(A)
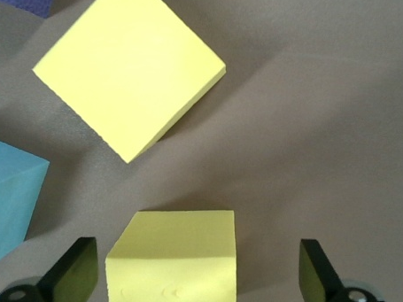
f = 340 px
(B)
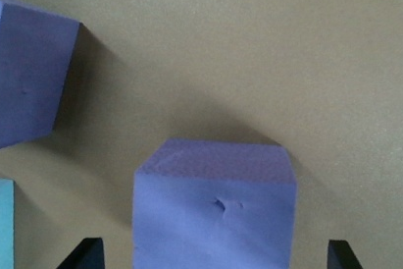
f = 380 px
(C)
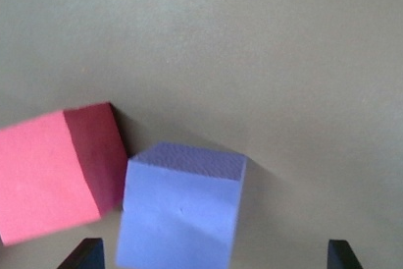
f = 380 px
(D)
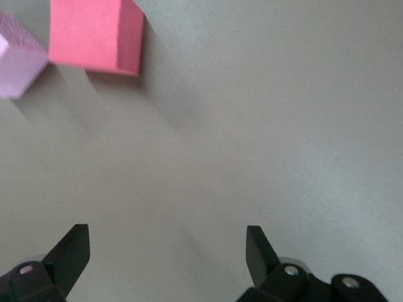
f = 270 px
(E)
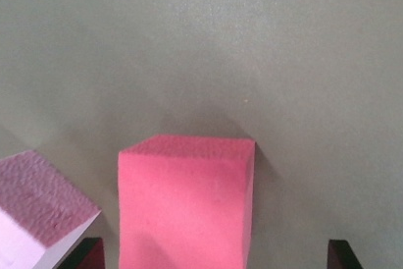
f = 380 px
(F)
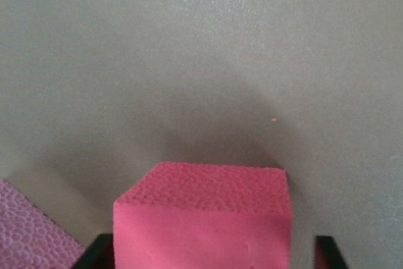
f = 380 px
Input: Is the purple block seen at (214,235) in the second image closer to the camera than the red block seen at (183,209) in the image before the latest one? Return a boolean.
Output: True
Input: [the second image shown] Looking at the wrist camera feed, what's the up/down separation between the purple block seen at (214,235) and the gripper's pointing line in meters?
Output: 0.020 m up.
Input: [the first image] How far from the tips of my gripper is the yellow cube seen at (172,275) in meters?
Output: 0.014 m.
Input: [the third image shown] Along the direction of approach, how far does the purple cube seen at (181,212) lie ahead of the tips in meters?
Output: 0.036 m.
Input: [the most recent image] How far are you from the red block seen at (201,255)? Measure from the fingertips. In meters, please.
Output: 0.041 m.
